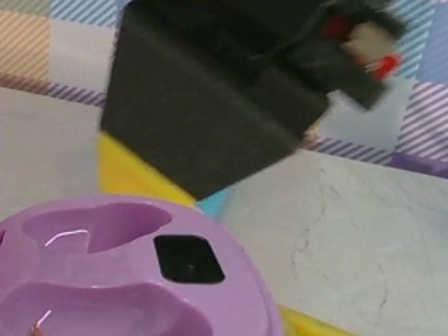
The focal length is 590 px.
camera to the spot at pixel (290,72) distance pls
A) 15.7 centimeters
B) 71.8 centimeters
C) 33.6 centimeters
A
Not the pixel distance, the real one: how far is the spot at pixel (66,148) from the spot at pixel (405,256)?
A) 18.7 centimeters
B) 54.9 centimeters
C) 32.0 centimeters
C
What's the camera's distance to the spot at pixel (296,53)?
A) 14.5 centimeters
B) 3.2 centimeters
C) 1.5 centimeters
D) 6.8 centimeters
A
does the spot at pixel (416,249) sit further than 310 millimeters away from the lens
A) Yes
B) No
A
